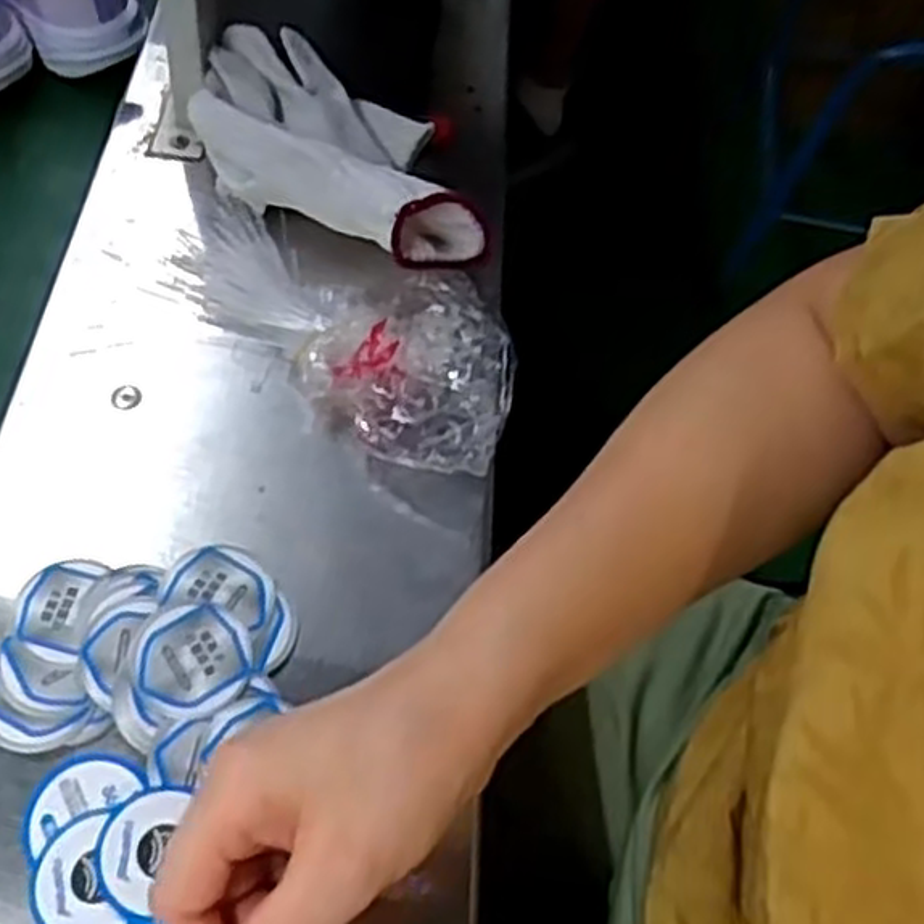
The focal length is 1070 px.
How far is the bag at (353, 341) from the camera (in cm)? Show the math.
Edges: (158, 283), (511, 398)
Real size ≈ 18.9 cm
Size in pixels = √((511 − 158)² + (398 − 283)²) = 371 px
Depth = focal length × real size ÷ size in pixels = 1070 × 18.9 ÷ 371 = 54.5 cm
